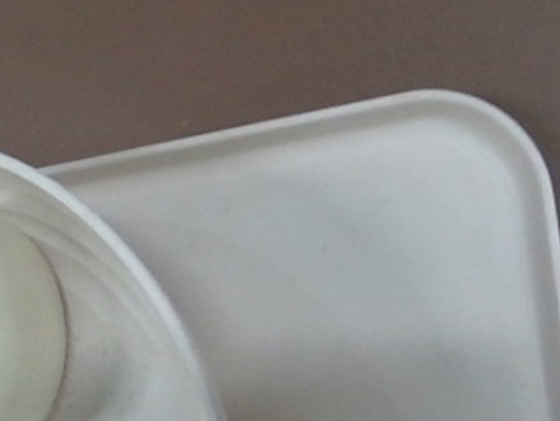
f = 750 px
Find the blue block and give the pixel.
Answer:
not visible
What is the depth value of the surface at (452, 375) in inches? A rough figure will do. Spell it out.
Answer:
eight inches
Point to the tray.
Answer:
(404, 327)
